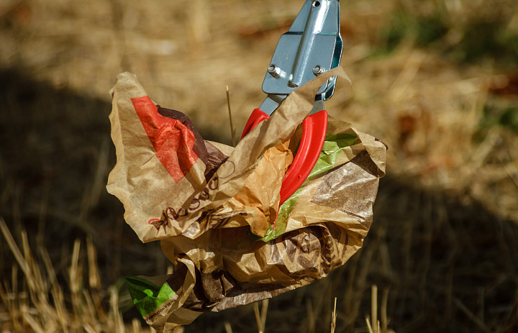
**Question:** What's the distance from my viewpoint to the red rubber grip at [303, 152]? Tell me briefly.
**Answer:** The red rubber grip at [303, 152] is at a depth of 16.9 inches.

